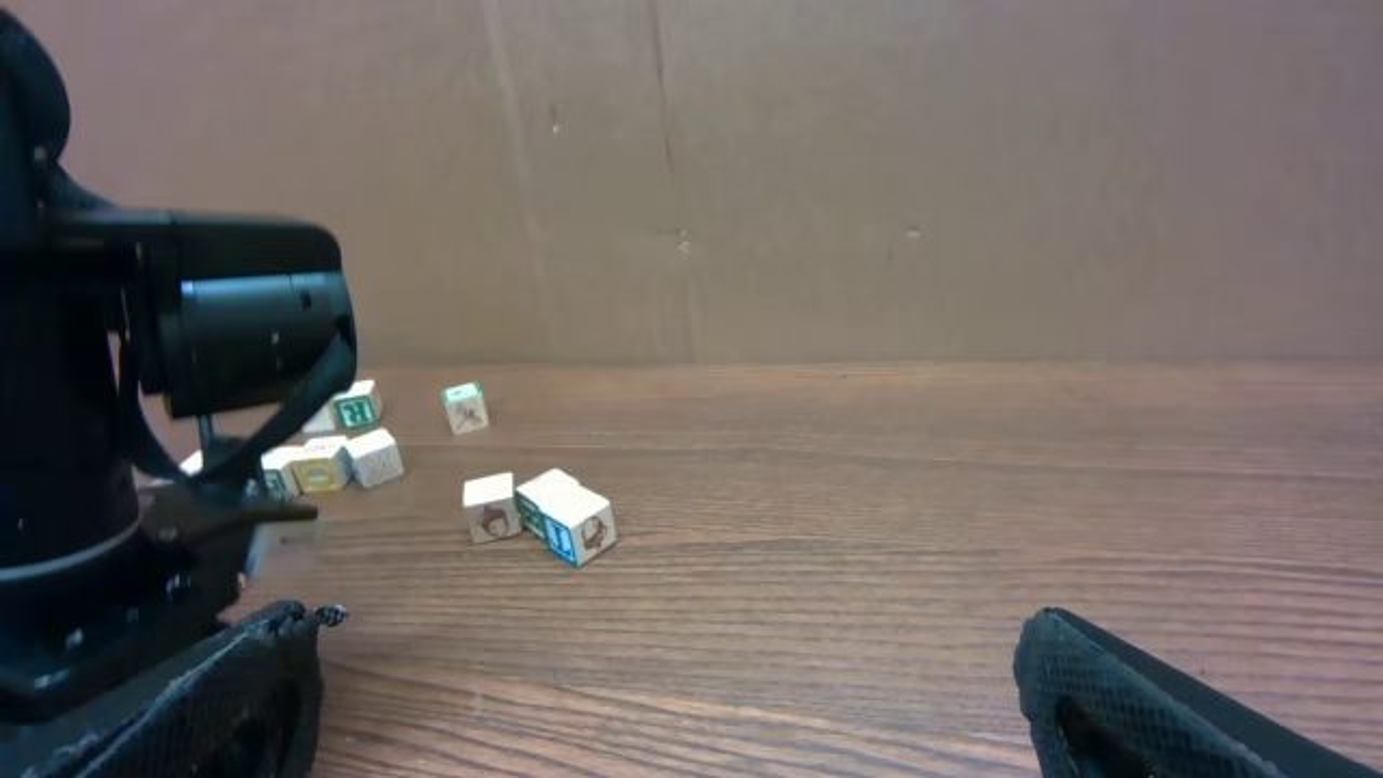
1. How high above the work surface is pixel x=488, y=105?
240 mm
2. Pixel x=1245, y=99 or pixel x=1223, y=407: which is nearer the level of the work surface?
pixel x=1223, y=407
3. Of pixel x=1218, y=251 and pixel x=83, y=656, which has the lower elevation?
pixel x=1218, y=251
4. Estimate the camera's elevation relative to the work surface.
260 mm
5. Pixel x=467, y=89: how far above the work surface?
255 mm
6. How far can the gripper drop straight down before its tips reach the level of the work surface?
188 mm
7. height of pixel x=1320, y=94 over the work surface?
191 mm
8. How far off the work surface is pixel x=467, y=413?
16 mm
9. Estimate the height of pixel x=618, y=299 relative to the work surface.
61 mm
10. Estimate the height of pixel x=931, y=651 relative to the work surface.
0 mm
